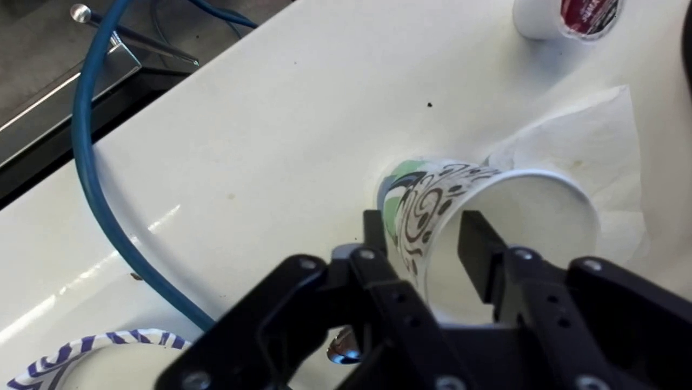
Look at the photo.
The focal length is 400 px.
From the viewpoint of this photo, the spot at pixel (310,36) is 23.3 cm away.
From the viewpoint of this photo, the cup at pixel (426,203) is 18.4 cm away.
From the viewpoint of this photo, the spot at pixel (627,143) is 29.8 cm away.
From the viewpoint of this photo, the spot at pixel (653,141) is 31.8 cm away.
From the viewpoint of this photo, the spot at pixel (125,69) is 26.6 cm away.
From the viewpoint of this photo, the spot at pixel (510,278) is 11.7 cm away.
